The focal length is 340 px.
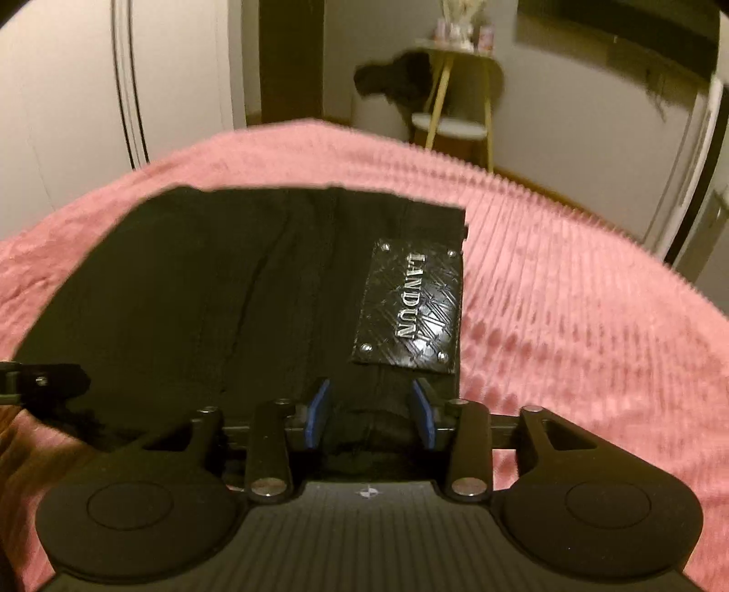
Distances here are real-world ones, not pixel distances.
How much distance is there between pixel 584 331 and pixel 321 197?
252 millimetres

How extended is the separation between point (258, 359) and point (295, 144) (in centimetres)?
47.1

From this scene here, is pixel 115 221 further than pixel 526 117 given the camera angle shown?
No

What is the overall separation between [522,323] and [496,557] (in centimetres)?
25.6

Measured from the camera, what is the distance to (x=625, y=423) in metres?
0.197

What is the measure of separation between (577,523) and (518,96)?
1.970m

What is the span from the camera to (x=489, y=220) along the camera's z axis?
0.382m

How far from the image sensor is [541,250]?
347 mm

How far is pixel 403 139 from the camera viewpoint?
1703 millimetres

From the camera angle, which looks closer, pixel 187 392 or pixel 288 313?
pixel 187 392

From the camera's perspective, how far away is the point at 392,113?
1.621 meters

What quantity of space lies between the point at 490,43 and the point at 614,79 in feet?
2.134

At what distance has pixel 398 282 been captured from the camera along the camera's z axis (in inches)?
6.84

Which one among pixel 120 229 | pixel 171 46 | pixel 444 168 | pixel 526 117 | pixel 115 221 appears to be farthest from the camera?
pixel 526 117

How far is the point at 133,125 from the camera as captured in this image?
920mm

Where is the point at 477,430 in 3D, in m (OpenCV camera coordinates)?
(0.027, 0.031, 0.079)

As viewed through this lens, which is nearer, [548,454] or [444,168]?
[548,454]

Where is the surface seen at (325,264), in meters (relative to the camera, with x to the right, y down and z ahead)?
(-0.025, -0.025, 0.200)

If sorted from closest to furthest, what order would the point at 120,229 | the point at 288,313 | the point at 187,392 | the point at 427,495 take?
1. the point at 427,495
2. the point at 187,392
3. the point at 288,313
4. the point at 120,229

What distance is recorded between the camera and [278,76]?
2019mm

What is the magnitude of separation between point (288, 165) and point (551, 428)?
1.549ft

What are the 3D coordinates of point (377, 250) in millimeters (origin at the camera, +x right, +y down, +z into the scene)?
(5, -34, 202)

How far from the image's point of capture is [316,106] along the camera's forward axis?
2339 mm
